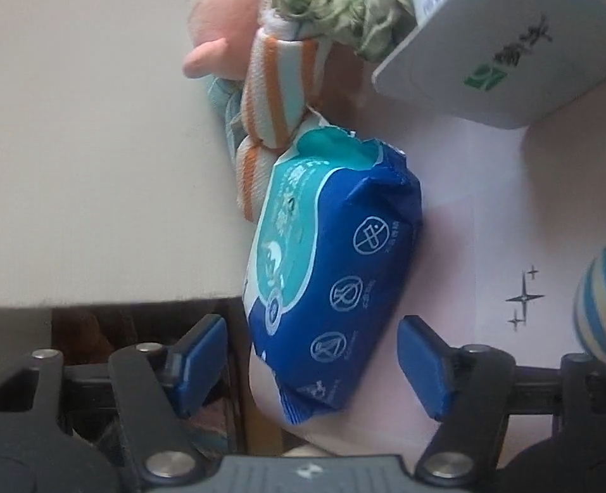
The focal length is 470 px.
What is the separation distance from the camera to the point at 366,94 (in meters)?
0.263

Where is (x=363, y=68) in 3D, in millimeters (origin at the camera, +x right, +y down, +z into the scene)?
(36, -105, 266)

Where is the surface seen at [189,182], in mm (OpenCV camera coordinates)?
(-101, -56, 408)

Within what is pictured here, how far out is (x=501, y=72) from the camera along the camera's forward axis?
0.129 m

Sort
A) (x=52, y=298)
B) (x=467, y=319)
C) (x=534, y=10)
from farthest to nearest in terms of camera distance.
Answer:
(x=52, y=298) > (x=467, y=319) > (x=534, y=10)

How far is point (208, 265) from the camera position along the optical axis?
41.1 cm

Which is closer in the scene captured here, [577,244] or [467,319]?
[577,244]

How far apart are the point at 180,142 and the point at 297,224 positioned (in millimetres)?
229

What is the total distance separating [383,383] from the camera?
24.4 cm

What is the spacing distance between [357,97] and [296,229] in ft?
0.331

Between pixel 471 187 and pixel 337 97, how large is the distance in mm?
132

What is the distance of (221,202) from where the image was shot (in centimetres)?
41.9

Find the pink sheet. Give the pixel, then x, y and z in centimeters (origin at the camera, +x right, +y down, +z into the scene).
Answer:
(512,221), at (8.0, -0.9, 16.7)

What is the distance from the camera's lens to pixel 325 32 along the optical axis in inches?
7.91

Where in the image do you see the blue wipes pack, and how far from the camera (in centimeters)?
(332, 265), 21.3 centimeters

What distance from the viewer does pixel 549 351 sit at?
149 millimetres

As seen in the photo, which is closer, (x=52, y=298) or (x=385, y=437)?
(x=385, y=437)

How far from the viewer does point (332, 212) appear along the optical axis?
0.205 m

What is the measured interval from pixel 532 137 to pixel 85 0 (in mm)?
410
